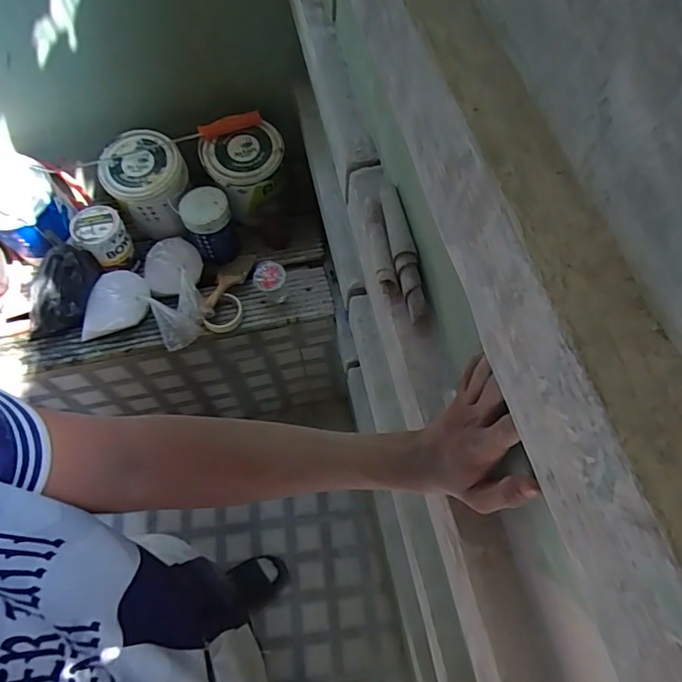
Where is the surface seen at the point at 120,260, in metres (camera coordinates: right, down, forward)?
(-0.495, -0.181, 1.133)

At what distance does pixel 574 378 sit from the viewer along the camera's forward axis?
7.88 inches

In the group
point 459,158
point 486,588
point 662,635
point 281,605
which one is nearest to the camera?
point 662,635

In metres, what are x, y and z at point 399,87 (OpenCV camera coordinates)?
(0.041, -0.179, 0.357)

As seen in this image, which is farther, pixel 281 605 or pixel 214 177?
pixel 281 605

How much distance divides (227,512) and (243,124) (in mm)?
1047

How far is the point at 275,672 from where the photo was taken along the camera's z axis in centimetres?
131.7

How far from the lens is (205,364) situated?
1230 mm

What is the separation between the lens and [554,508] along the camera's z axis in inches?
9.23

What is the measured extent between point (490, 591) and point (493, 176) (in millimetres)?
333

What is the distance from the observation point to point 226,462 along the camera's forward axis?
40.5 cm

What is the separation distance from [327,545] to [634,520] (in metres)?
1.372

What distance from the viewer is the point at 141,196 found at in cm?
107.6

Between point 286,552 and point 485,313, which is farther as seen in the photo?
point 286,552

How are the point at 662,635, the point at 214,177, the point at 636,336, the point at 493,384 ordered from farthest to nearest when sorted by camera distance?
the point at 214,177 → the point at 493,384 → the point at 636,336 → the point at 662,635

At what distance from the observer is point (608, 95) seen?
0.686ft

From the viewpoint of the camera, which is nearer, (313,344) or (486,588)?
(486,588)

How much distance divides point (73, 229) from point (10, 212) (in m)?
0.117

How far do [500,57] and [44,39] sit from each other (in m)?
1.010

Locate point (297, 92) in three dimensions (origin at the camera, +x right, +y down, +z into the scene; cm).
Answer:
(-10.2, -58.5, 118.8)

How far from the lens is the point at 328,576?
140.6cm

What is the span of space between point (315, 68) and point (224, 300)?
21.59 inches

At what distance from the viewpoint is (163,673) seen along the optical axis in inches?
15.03
